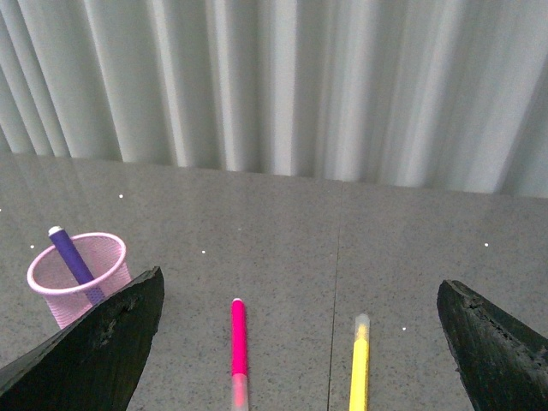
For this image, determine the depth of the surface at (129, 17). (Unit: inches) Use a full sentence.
Measured from the camera, the surface at (129, 17) is 24.5in away.
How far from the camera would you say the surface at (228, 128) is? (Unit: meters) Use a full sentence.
Measured from the camera, the surface at (228, 128) is 0.690m away.
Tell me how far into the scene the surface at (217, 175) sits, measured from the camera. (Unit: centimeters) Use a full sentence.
The surface at (217, 175) sits 69.1cm from the camera.
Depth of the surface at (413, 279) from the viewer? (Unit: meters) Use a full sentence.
Seen from the camera, the surface at (413, 279) lies at a depth of 0.434m.
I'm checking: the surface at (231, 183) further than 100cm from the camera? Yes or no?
no
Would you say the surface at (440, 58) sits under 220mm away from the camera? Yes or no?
no
